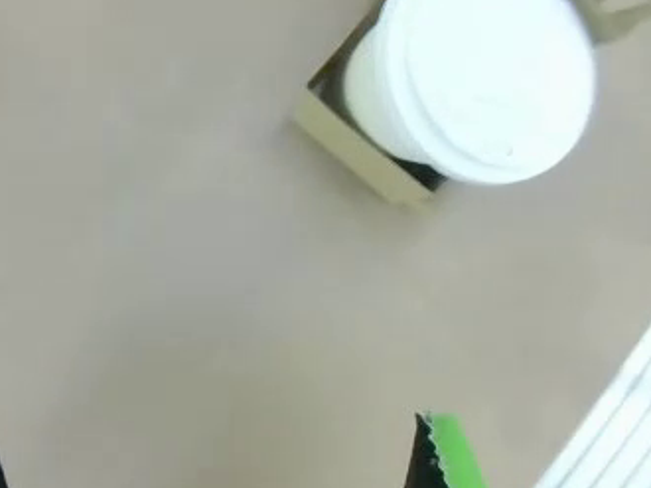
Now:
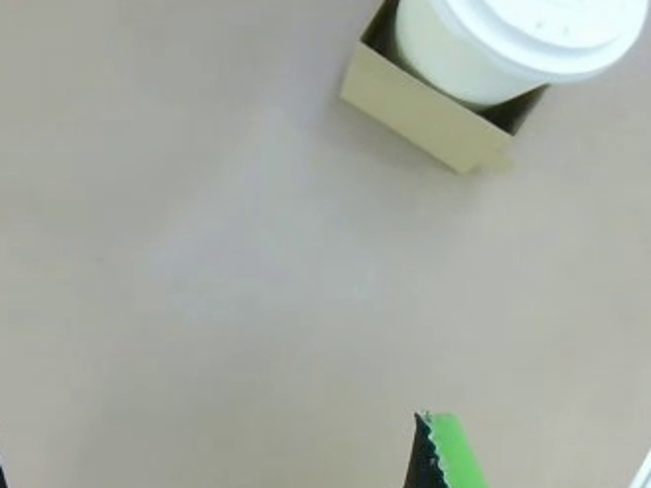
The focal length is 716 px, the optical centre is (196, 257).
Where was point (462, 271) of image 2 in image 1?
[382, 296]
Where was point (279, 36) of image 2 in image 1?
[244, 55]
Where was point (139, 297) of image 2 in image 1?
[84, 281]
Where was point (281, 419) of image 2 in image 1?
[199, 407]
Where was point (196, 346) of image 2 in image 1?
[131, 332]
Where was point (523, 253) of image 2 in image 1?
[442, 287]
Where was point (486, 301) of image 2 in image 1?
[401, 326]
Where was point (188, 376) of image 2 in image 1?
[121, 357]
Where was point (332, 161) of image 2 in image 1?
[276, 179]
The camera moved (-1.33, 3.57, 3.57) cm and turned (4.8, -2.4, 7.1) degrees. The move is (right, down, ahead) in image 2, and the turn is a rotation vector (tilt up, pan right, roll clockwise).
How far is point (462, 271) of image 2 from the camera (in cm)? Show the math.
Same point in image 1: (382, 296)
Lens distortion: too large to triangulate
Depth by eye ≈ 38.1 cm
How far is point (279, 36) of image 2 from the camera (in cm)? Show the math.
Same point in image 1: (244, 55)
Lens distortion: too large to triangulate
Depth by eye ≈ 39.3 cm
